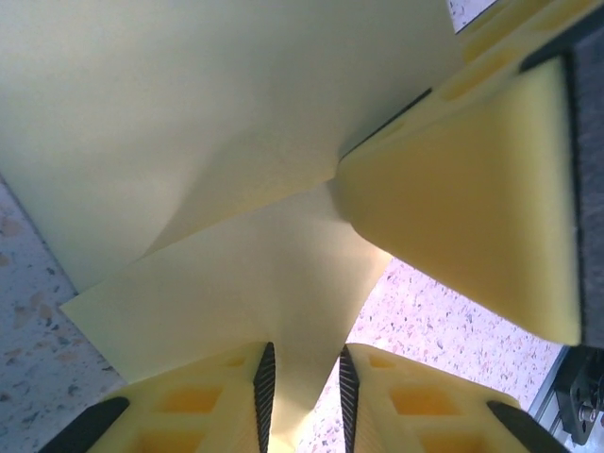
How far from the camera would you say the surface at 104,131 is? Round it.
8 cm
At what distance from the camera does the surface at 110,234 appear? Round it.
9 cm
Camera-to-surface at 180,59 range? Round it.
9 cm
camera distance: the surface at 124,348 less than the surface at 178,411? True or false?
false
